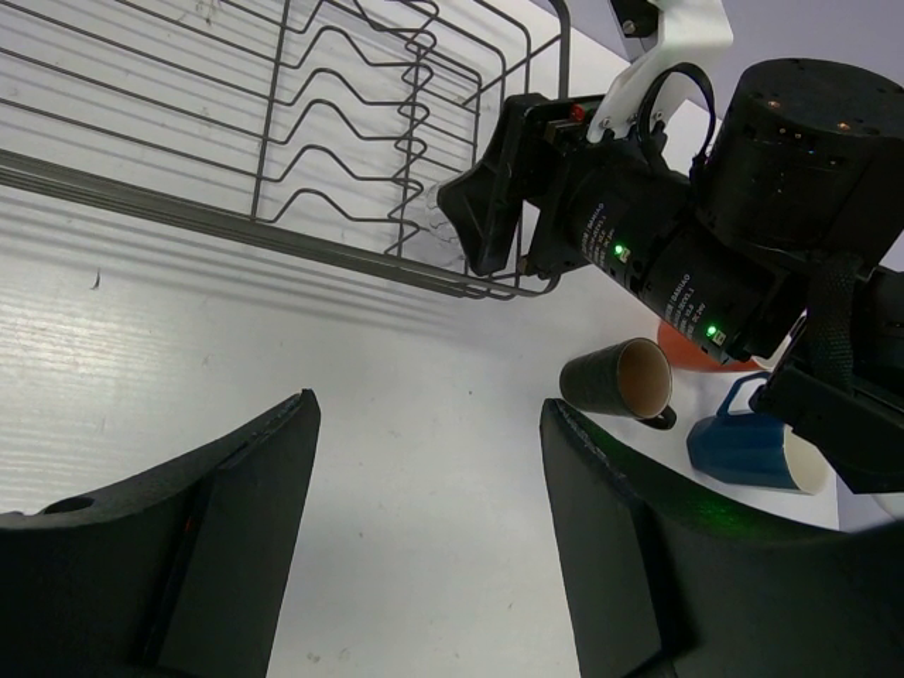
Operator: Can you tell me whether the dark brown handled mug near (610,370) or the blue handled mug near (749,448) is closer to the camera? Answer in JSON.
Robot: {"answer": "dark brown handled mug"}
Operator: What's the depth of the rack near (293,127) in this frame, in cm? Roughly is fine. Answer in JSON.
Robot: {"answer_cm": 42}
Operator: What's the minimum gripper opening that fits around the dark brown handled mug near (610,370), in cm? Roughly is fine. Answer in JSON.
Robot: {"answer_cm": 9}
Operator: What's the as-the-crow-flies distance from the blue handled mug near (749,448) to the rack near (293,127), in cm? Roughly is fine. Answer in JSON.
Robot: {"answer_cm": 50}
